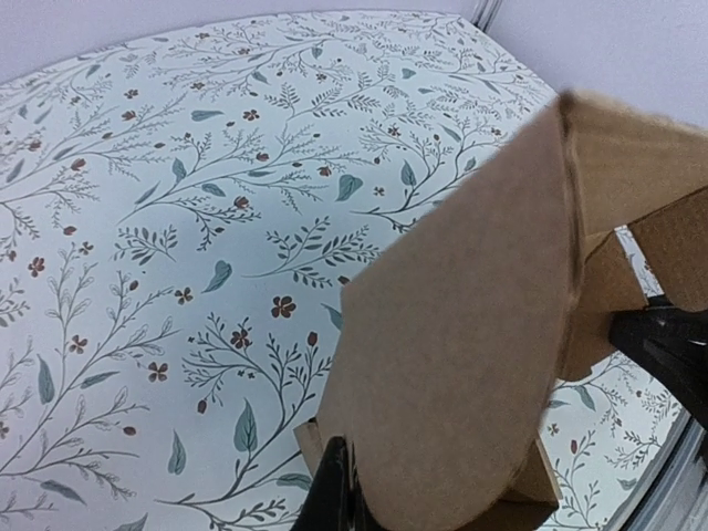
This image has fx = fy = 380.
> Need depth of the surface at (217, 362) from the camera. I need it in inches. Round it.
Looks like 9 in.
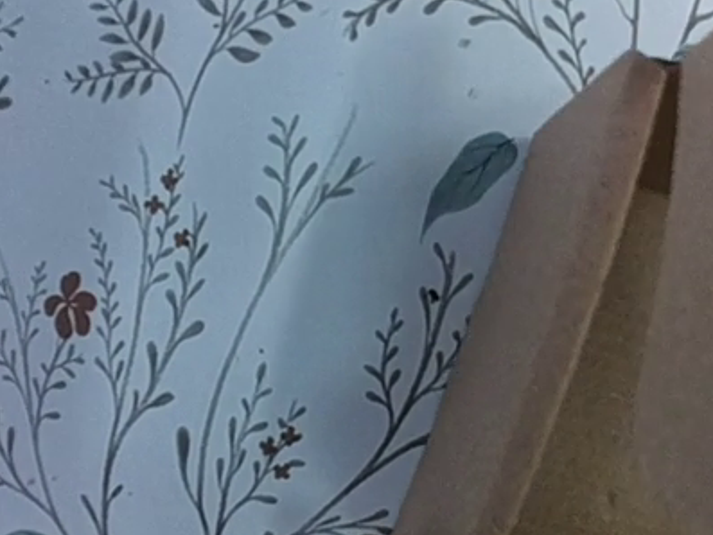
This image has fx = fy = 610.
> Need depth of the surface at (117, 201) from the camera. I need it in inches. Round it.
Looks like 5 in.
